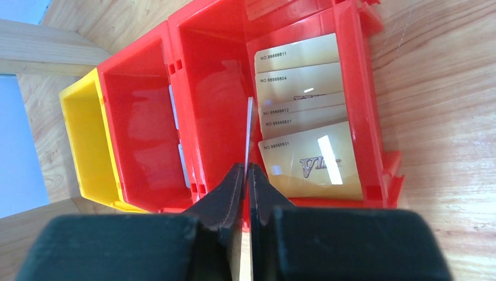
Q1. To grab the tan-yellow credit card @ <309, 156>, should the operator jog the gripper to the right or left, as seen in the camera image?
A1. right

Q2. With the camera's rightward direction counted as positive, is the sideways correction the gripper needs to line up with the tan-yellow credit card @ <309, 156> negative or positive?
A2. positive

